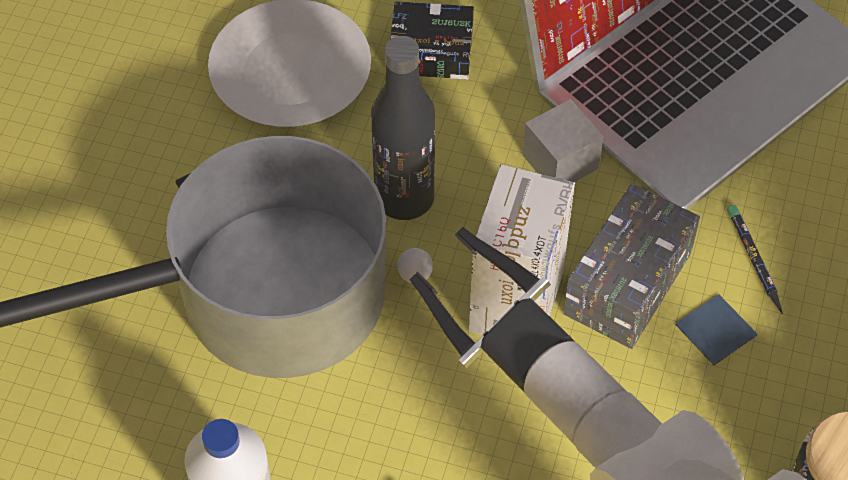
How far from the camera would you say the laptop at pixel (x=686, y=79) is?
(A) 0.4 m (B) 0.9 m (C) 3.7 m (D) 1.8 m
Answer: (D) 1.8 m
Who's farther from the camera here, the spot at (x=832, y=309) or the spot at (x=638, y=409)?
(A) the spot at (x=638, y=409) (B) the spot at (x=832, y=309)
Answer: (B) the spot at (x=832, y=309)
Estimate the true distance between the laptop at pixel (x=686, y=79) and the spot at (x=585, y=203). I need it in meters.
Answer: 0.2 m
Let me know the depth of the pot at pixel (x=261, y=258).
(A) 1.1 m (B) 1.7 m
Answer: (B) 1.7 m
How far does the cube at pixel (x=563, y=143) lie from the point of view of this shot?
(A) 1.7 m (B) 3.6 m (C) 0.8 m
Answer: (A) 1.7 m
